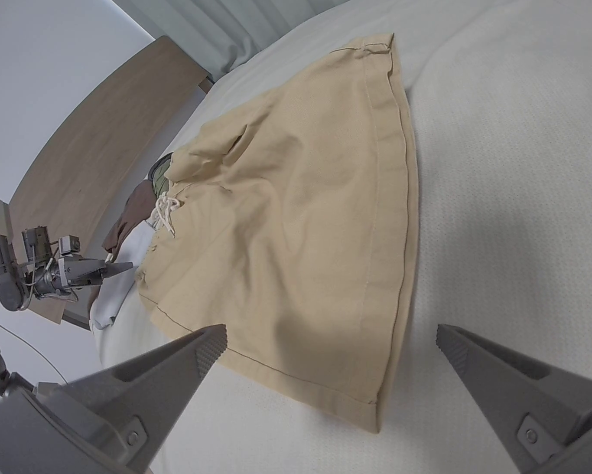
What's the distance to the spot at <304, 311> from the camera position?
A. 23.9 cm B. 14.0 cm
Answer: B
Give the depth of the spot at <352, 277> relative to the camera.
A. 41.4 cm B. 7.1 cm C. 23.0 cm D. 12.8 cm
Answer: D
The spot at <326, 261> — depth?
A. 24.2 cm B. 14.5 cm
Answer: B
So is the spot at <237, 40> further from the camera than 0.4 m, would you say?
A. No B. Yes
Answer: B
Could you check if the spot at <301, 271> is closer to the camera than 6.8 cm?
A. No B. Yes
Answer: A
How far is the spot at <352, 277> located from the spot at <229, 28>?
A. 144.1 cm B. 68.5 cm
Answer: A
